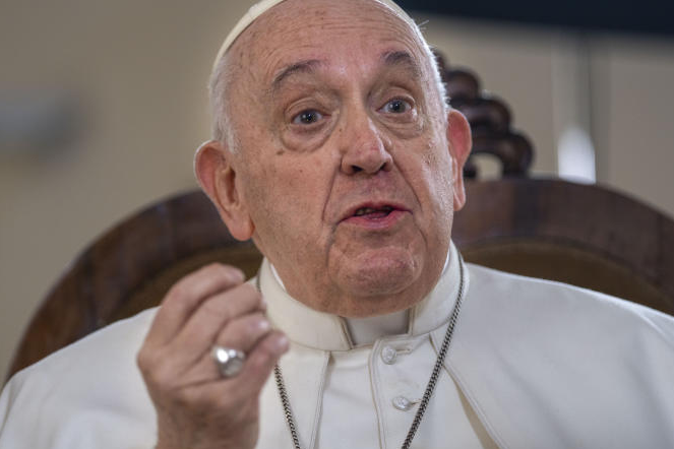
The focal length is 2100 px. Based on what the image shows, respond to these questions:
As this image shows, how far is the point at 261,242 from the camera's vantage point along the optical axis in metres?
3.97

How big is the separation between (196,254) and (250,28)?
4.12 ft

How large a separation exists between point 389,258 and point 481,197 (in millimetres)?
1631

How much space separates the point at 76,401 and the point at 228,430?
108cm

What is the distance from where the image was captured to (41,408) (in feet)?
12.6

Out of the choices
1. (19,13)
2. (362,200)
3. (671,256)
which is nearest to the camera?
(362,200)

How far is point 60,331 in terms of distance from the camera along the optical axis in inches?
187

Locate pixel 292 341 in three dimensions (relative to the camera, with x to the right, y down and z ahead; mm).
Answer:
(-85, 224, 4004)

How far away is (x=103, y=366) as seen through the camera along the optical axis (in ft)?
13.1

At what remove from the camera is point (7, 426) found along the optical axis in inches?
151

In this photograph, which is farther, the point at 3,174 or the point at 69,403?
the point at 3,174

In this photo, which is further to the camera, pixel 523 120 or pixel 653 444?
pixel 523 120

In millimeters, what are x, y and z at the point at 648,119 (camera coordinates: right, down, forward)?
(1295, -438, 8776)

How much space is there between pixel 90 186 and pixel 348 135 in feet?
20.8

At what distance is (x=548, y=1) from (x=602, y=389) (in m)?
3.67

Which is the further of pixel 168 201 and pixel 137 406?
pixel 168 201

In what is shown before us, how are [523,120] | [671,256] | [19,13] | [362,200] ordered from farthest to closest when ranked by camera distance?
1. [19,13]
2. [523,120]
3. [671,256]
4. [362,200]

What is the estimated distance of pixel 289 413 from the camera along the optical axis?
3.79m

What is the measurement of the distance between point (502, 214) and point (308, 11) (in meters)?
1.43

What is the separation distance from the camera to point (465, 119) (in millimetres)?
4179

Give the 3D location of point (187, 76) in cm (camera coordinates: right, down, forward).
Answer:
(-69, -69, 974)

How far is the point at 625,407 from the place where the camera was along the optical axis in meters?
3.80

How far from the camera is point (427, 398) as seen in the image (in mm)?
3790
